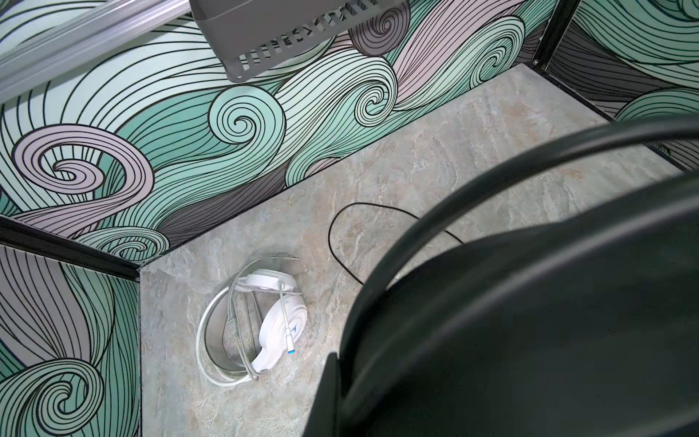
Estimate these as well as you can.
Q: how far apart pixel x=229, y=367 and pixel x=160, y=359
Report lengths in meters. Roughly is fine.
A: About 0.19 m
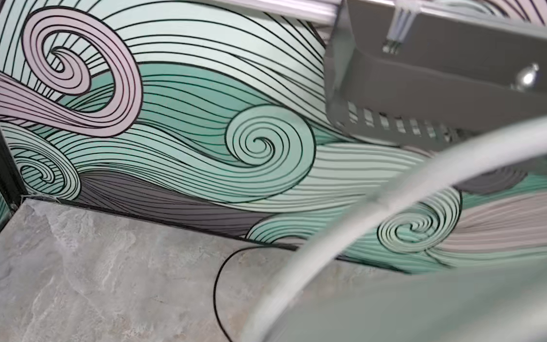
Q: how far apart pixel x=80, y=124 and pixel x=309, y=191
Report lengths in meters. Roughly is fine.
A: About 0.38 m
